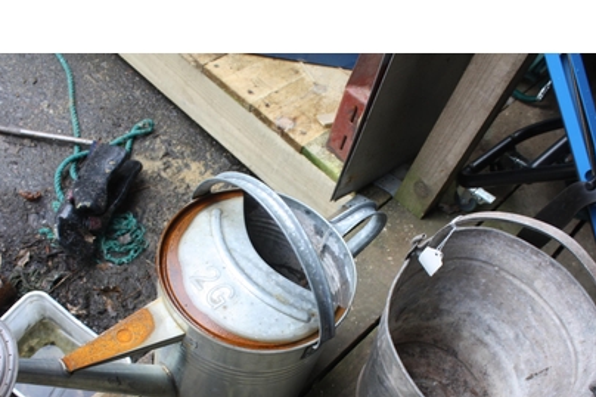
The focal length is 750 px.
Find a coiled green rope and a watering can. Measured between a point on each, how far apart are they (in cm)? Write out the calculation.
Coiled green rope: at (120, 225), depth ≈ 154.8 cm
Watering can: at (202, 315), depth ≈ 82.9 cm
Offset in the image plane ≈ 31.2 cm
Depth offset = 154.8 − 82.9 = 71.9 cm
Total distance = √(offset in the image plane² + depth offset²) = √(31.2² + 71.9²) = 78.4 cm
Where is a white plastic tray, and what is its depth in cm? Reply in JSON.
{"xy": [53, 349], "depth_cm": 130.5}
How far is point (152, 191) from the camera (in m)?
1.625
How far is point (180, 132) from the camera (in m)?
1.738
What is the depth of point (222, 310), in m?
0.831
